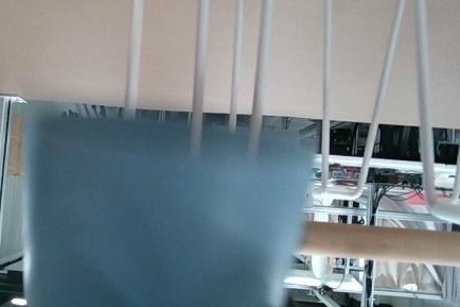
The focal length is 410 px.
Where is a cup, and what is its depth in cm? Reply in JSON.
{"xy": [159, 261], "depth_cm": 8.9}
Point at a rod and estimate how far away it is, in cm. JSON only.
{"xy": [407, 246], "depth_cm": 15.7}
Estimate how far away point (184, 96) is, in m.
0.720
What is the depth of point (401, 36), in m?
0.384
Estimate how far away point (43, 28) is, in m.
0.439
